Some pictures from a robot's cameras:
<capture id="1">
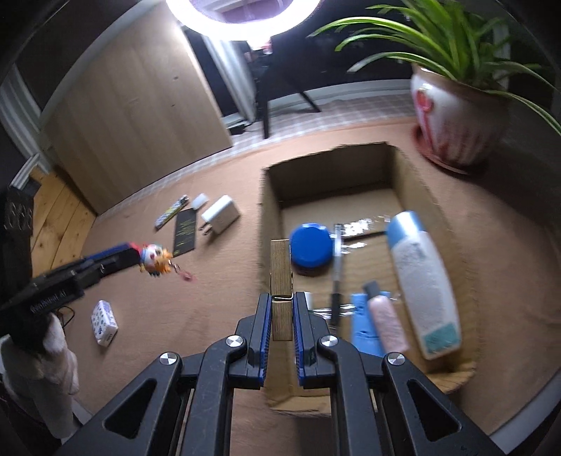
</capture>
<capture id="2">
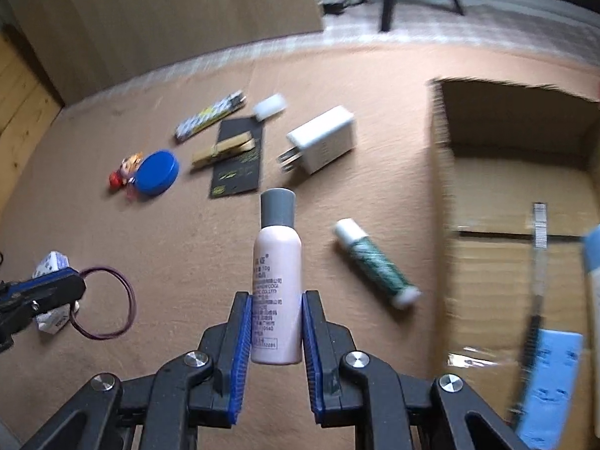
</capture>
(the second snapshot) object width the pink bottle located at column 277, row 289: 2 centimeters
